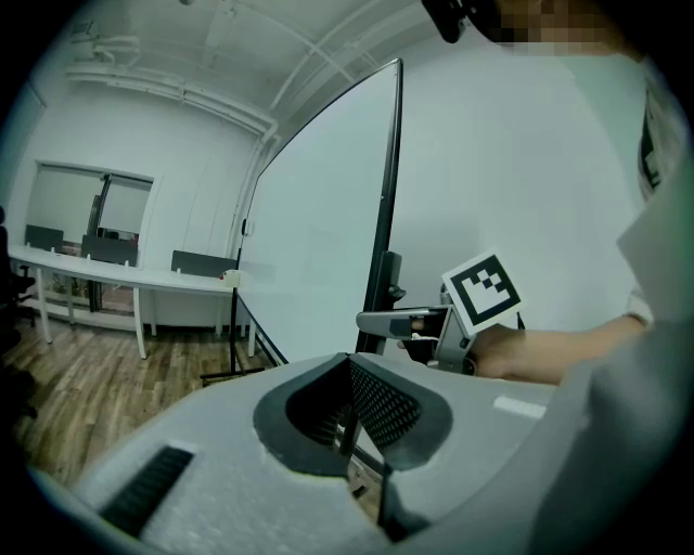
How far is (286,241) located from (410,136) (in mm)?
950

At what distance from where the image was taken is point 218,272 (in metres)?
1.629

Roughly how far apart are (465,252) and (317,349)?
615mm

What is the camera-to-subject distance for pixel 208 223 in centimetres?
161.8

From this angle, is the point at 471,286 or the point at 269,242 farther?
the point at 269,242

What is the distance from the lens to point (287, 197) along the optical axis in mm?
522

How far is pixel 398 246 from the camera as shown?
0.753m

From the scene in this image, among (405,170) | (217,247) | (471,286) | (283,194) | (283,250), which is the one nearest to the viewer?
(471,286)

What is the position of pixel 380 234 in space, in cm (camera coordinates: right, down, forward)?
(4.8, -6.0, 23.5)

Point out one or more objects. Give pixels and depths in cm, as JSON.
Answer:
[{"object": "whiteboard", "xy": [316, 239], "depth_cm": 36.0}]

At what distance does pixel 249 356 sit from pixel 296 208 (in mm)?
1783

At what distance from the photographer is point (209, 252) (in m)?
1.668

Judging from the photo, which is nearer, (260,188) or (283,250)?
(283,250)

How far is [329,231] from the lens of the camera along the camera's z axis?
328 millimetres

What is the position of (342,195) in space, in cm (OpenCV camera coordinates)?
(-1.1, -16.1, 31.1)

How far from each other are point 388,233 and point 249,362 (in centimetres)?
187.0

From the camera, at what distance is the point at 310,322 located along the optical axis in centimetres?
34.2

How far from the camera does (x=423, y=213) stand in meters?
0.682
